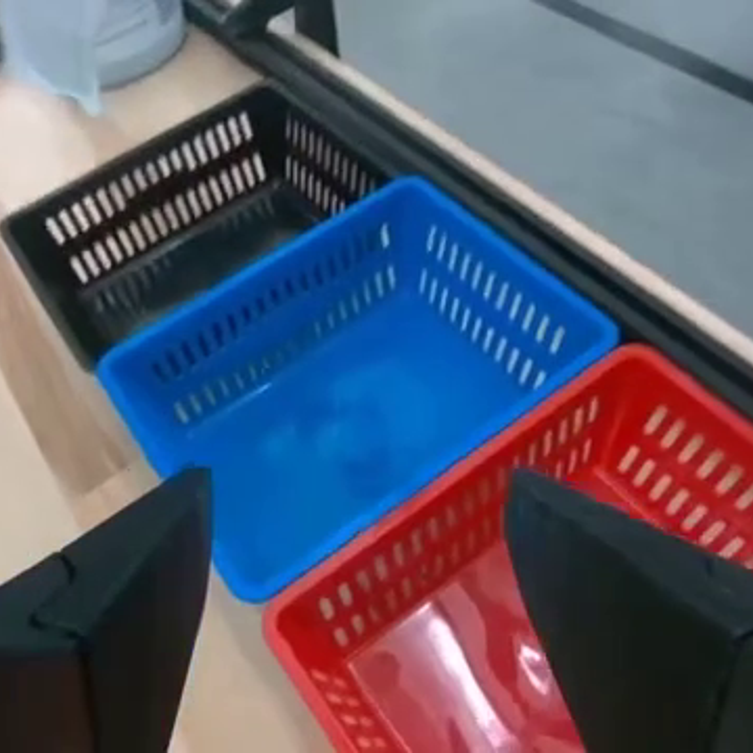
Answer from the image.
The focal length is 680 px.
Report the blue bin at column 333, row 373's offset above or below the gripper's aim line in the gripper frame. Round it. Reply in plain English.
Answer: In the end effector's frame, the vertical correction needed to align with the blue bin at column 333, row 373 is 5 centimeters down.
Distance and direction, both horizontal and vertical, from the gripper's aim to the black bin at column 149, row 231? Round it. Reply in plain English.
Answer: Getting the TCP in line with the black bin at column 149, row 231 takes 9 centimeters to the left and 0 centimeters up.
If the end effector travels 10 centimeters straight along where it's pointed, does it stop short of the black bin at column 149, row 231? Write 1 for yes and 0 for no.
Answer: 1
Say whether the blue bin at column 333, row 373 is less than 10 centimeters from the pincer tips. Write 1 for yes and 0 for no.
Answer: 0
